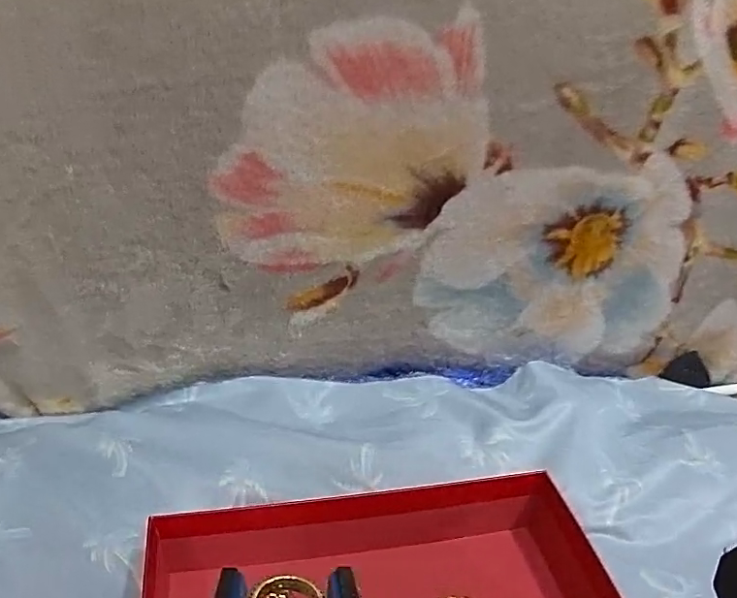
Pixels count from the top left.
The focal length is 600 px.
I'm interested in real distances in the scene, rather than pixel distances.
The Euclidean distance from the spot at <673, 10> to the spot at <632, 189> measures 13.6 cm.
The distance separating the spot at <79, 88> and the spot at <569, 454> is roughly 39.7 cm.
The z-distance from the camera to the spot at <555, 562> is 32.5 cm.
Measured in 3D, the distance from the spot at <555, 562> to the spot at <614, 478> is 8.7 cm.
